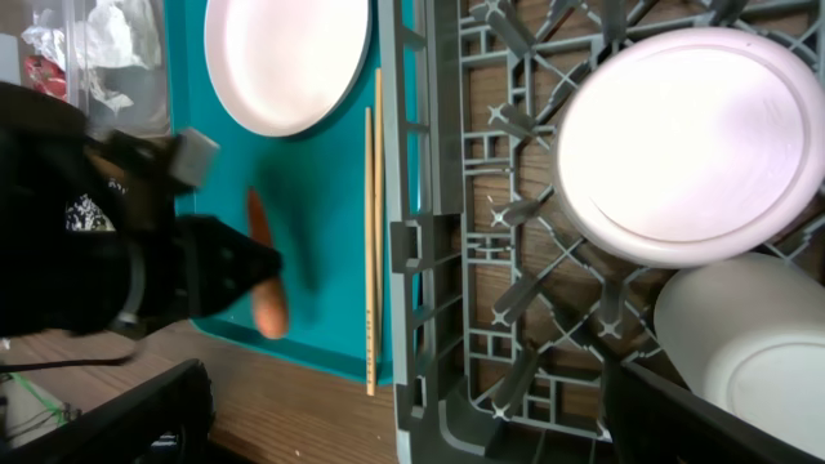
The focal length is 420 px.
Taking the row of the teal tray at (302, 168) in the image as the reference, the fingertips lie below it.
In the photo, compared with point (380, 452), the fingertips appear higher.
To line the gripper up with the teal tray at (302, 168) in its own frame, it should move 3.9 in left and 1.5 in down.
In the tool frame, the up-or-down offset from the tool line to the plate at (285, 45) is 2.6 in up.
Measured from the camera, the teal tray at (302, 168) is 15.2 in away.
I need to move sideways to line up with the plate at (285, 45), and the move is 4.5 in left.
